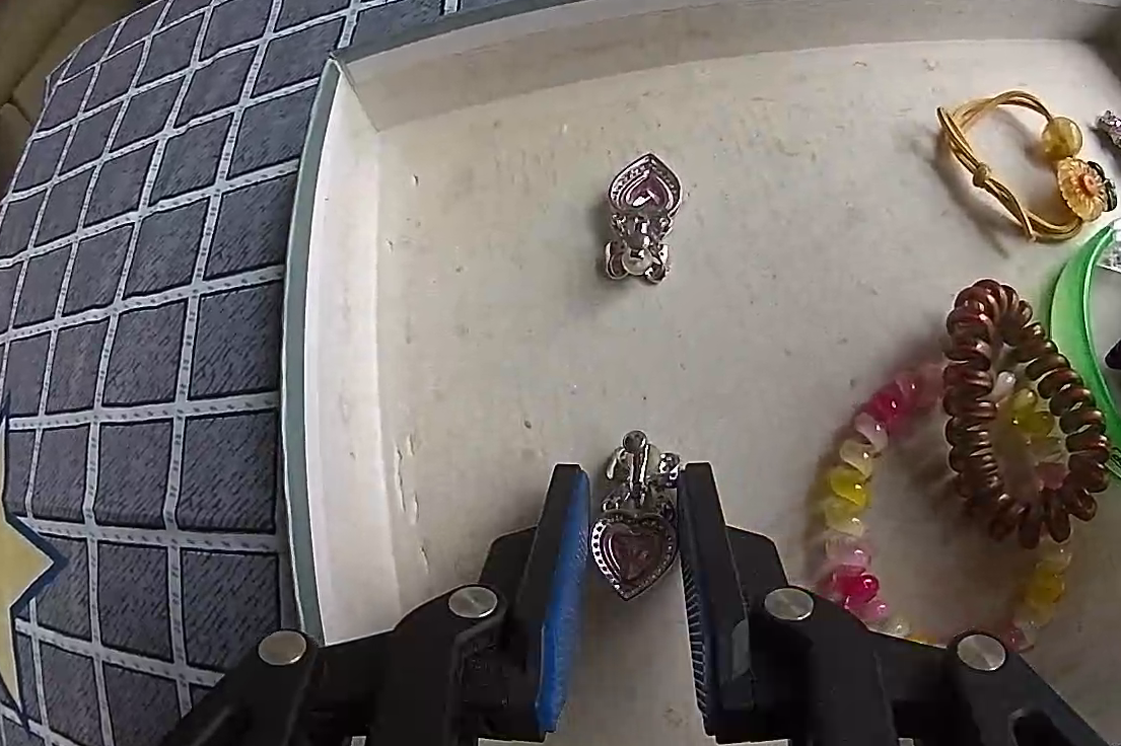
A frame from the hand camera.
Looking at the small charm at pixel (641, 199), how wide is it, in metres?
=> That'd be about 0.015 m.
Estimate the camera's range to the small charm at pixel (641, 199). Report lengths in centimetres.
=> Approximately 15.1 cm.
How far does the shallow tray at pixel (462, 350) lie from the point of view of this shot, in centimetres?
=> Maybe 14.7 cm.
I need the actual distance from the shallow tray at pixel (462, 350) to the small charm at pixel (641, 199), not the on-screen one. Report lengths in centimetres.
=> Roughly 5.7 cm.
